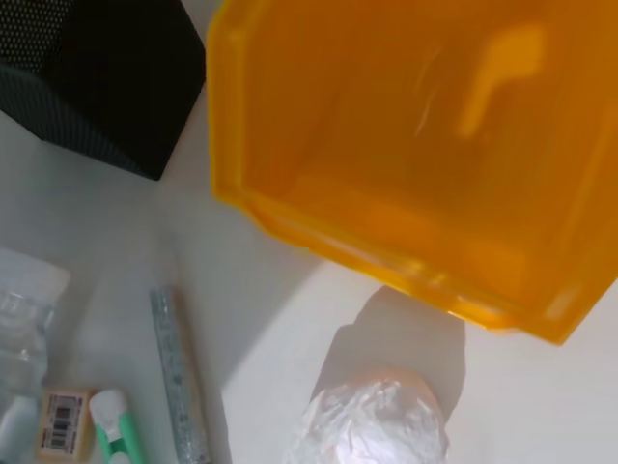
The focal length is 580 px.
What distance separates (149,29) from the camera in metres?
0.247

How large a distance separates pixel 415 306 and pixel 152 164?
0.146 m

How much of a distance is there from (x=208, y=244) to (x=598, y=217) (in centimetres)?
18.0

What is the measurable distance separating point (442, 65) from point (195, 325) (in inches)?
6.93

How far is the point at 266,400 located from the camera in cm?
26.6

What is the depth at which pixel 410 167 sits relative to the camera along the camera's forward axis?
0.280m

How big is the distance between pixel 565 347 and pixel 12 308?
23.7 centimetres

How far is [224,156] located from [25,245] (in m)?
0.143

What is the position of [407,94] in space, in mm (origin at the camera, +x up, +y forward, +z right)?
(69, 290, 46)

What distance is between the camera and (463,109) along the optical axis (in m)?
0.286

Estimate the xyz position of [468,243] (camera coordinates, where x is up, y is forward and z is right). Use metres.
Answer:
(-0.004, 0.268, 0.070)

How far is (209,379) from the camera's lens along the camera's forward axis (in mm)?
271

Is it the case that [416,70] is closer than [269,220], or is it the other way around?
[269,220]

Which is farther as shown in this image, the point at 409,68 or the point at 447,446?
the point at 409,68

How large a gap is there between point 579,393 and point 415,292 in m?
0.089

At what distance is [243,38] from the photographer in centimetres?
18.7

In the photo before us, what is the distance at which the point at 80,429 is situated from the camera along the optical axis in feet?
0.846

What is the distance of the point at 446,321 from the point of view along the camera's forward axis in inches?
10.50

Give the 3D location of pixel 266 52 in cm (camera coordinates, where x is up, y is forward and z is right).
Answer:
(6.3, 20.4, -1.7)

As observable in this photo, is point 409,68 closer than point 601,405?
No

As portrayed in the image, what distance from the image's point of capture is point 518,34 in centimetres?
29.3
